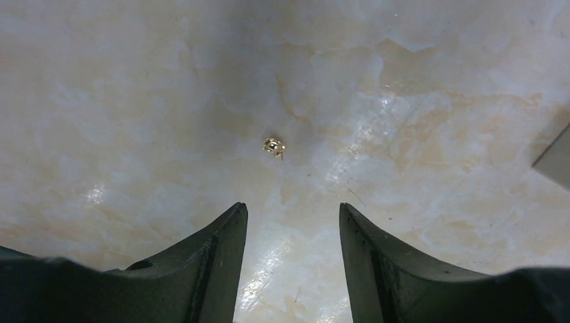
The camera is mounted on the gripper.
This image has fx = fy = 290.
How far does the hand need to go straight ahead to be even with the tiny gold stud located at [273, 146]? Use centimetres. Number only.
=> 3.9
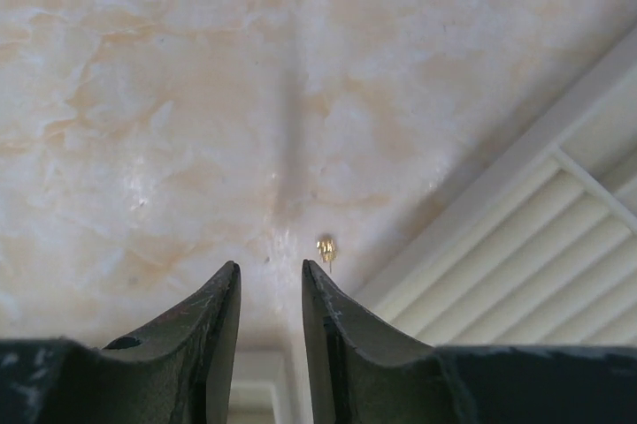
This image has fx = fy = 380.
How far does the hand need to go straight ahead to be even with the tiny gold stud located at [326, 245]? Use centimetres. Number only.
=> 4.4
